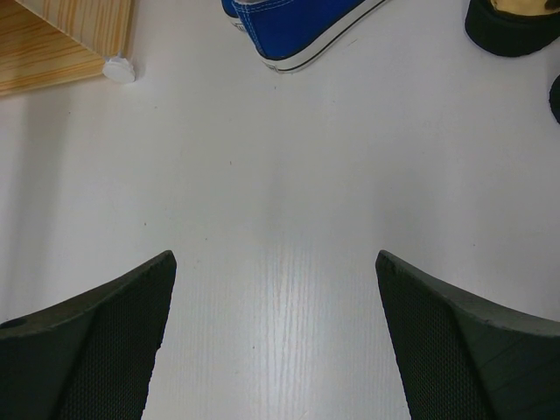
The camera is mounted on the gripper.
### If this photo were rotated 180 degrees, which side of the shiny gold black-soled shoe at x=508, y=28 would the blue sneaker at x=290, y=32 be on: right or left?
right

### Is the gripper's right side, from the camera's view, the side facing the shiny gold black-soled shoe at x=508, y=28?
yes

